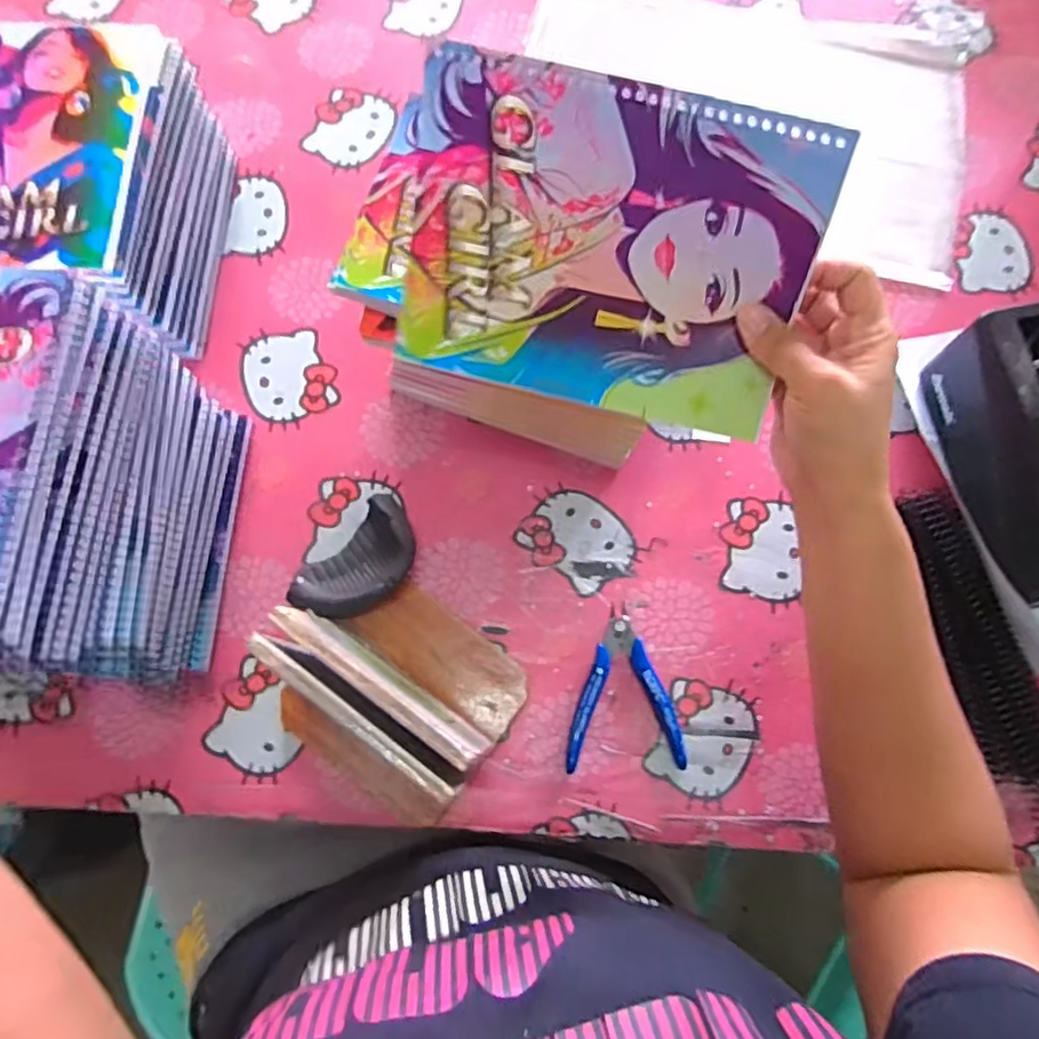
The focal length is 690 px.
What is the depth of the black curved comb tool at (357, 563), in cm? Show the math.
Edge pixels: (294, 607), (400, 503)
Actual size across the line of sight ≈ 11.1 cm
Size in the image = √((400 - 294)² + (607 - 503)²) = 148 px
Distance from the camera = focal length · actual size / size in the image = 690 · 11.1 / 148 = 51.8 cm
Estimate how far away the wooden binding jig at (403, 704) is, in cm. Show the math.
Edge pixels: (275, 606), (479, 765)
Actual size across the line of sight ≈ 17.0 cm
Size in the image = √((479 - 275)² + (765 - 606)²) = 259 px
Distance from the camera = focal length · actual size / size in the image = 690 · 17.0 / 259 = 45.3 cm
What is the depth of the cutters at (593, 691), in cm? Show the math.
Edge pixels: (614, 615), (684, 770)
Actual size across the line of sight ≈ 12.4 cm
Size in the image = √((684 - 614)² + (770 - 615)²) = 170 px
Distance from the camera = focal length · actual size / size in the image = 690 · 12.4 / 170 = 50.3 cm
